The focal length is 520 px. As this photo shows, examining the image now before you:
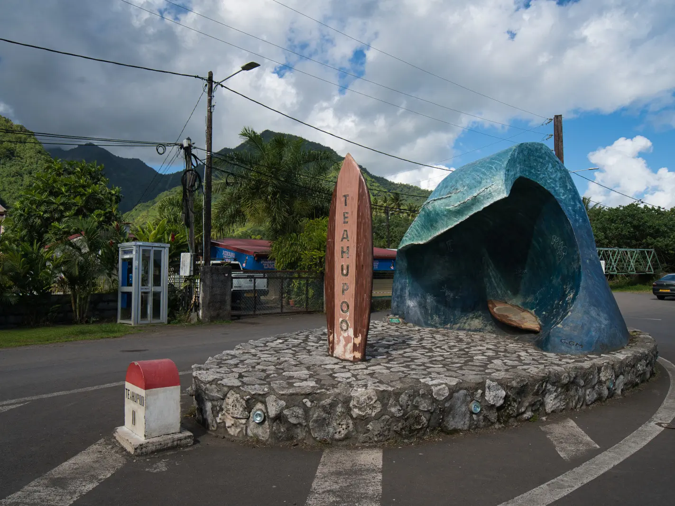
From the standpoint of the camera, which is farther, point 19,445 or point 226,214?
point 226,214

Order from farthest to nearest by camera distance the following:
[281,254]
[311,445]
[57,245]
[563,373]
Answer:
1. [281,254]
2. [57,245]
3. [563,373]
4. [311,445]

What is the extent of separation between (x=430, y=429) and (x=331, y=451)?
1.00 metres

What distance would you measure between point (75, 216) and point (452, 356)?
24.5 metres

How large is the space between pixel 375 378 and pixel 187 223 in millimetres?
12803

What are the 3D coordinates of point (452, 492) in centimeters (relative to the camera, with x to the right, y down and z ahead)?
(84, 174, 376)

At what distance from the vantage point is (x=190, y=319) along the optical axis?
15594mm

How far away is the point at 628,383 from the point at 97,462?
625cm

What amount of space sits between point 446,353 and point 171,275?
11884 millimetres

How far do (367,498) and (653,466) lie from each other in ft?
8.05

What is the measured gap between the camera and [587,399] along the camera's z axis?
596 cm

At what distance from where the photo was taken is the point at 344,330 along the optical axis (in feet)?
21.2

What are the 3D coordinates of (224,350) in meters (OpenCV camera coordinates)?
(-2.26, 1.94, 10.29)

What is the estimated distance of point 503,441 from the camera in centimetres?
483

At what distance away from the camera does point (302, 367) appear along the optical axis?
5918mm

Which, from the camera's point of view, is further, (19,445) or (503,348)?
(503,348)

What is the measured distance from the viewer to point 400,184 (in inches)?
2931

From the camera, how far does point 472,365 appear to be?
19.9 feet

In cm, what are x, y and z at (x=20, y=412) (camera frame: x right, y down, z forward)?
(-354, 178, 577)

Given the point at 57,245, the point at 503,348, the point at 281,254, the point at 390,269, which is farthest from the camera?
the point at 390,269

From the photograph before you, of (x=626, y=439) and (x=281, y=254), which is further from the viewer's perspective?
(x=281, y=254)

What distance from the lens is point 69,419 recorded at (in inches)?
217

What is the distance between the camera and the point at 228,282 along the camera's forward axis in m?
15.9
